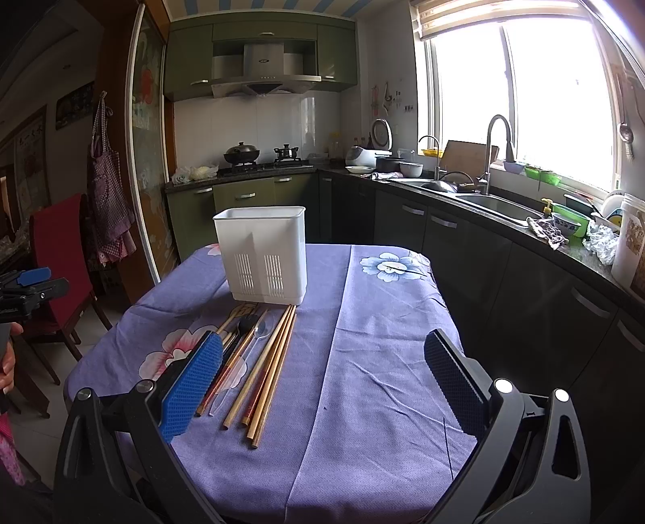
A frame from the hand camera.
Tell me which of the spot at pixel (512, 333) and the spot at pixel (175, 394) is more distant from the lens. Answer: the spot at pixel (512, 333)
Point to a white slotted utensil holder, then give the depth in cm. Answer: (264, 251), 37.9 cm
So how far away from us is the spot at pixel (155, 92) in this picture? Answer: Roughly 124.4 cm.
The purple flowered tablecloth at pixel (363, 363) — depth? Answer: I'd say 30.4 cm.
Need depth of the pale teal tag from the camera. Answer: I'd need a view that shows the pale teal tag, and this one doesn't.
